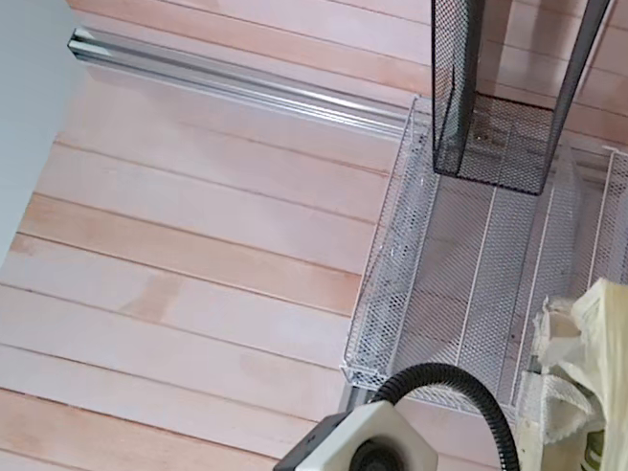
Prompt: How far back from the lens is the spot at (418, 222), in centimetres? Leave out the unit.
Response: 75.8

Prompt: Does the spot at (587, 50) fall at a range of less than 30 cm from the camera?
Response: No

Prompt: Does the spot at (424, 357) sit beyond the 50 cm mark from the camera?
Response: Yes

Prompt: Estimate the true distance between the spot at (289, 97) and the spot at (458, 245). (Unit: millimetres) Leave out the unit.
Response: 338

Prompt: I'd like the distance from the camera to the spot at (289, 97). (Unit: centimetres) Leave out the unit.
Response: 94.9

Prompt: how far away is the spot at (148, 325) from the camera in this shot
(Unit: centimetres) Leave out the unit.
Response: 90.4

